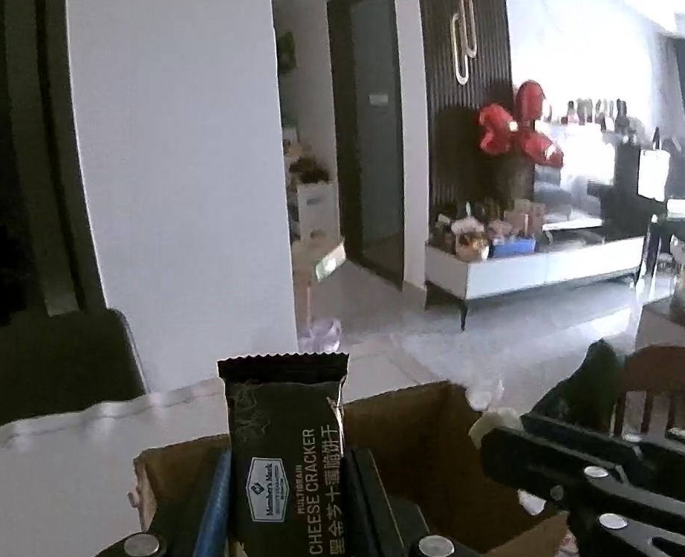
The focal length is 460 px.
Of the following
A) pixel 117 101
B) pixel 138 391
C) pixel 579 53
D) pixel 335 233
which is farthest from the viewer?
pixel 335 233

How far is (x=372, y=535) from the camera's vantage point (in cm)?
8.0

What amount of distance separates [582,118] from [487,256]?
1521mm

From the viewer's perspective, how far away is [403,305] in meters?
2.763

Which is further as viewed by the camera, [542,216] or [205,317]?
[542,216]

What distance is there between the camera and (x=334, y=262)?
6.796 feet

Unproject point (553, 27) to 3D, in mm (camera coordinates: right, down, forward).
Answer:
(1486, -1769, 2585)

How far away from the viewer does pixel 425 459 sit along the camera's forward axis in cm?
34.1

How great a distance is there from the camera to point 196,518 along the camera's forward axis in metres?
0.080

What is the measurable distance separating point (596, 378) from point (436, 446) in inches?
12.43

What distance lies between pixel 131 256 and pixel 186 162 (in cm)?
31.3

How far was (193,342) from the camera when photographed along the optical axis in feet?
4.549

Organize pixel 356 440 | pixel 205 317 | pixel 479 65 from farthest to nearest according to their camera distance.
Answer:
pixel 479 65, pixel 205 317, pixel 356 440

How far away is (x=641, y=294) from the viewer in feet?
9.872

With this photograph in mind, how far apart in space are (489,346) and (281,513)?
2.296 metres

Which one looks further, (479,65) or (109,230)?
(479,65)

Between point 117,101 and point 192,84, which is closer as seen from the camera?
point 117,101

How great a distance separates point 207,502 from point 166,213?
126.8 cm

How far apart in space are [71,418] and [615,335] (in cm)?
275.7

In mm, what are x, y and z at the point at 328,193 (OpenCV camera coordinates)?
(-100, -672, 3587)

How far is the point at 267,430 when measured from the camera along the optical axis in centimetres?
11.6

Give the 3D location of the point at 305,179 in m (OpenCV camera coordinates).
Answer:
(-0.287, -0.814, 3.688)

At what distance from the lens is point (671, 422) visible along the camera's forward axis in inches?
21.39
